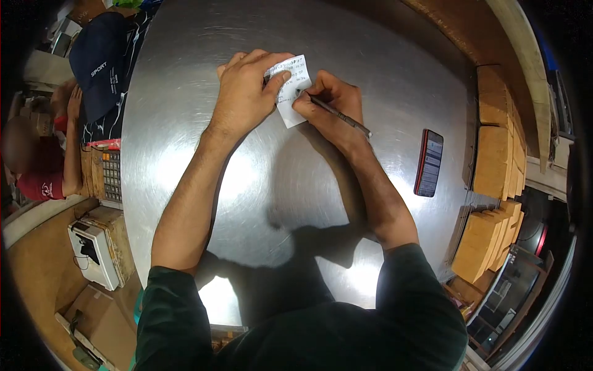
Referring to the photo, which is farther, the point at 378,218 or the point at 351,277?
the point at 351,277

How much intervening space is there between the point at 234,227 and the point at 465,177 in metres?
0.680

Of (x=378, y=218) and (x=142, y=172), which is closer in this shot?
(x=142, y=172)

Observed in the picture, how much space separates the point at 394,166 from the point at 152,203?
47.7 centimetres

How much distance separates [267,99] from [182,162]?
168mm

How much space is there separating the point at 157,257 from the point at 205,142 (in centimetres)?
19.0

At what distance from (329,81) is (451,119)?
41.4 cm

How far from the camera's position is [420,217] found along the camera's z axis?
1.355 feet

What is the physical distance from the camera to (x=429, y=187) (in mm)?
378

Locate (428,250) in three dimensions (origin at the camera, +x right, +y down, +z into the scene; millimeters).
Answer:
(424, 197, 453)

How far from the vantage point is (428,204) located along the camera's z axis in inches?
15.99

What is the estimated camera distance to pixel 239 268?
0.335 metres

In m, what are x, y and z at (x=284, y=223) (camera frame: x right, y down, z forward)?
(-0.012, 0.066, 0.335)

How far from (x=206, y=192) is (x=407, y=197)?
0.416 metres

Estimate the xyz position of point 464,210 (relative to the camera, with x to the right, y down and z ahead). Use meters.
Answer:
(0.606, 0.083, 0.451)

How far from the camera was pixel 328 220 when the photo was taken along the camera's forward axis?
35.2 cm

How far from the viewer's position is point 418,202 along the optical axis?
1.305 feet

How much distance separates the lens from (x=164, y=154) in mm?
262

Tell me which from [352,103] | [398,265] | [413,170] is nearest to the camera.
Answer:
[352,103]

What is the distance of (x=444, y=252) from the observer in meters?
0.469

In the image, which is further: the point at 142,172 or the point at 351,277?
the point at 351,277

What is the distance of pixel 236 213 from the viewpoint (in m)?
0.312

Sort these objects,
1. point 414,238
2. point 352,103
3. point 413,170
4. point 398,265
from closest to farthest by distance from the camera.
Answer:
point 352,103, point 398,265, point 414,238, point 413,170
